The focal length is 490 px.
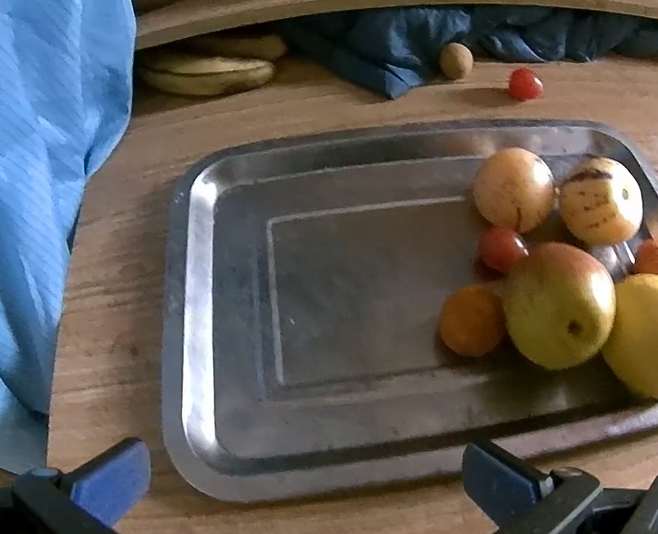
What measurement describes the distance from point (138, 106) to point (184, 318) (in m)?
0.205

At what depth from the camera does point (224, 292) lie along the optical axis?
25.7 centimetres

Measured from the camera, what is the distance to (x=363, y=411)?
21.8 cm

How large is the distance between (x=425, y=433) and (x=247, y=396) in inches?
3.30

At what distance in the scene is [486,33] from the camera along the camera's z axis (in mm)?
339

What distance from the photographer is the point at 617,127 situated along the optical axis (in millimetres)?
313

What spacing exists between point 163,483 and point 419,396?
0.126 metres

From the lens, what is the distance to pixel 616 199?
0.227 m

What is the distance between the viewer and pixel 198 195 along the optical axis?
0.919 feet

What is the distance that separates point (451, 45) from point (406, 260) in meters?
0.182

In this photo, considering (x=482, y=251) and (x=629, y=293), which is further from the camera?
(x=482, y=251)

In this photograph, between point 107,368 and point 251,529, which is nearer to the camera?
point 251,529

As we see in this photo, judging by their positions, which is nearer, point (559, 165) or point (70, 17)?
point (70, 17)

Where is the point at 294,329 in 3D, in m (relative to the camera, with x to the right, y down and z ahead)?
(-0.017, 0.031, 0.243)

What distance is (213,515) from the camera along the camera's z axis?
197mm

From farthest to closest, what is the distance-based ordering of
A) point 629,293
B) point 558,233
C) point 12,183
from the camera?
point 558,233, point 12,183, point 629,293

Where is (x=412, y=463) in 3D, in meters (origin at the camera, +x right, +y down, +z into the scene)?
(0.036, 0.082, 0.196)

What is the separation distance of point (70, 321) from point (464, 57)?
0.317 m

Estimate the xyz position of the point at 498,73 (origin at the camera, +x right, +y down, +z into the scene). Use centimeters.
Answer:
(13.1, -15.2, 34.8)

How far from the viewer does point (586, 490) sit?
0.081m

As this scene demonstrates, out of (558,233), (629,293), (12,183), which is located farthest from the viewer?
(558,233)

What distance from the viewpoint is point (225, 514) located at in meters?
0.197

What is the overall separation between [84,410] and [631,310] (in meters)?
0.270
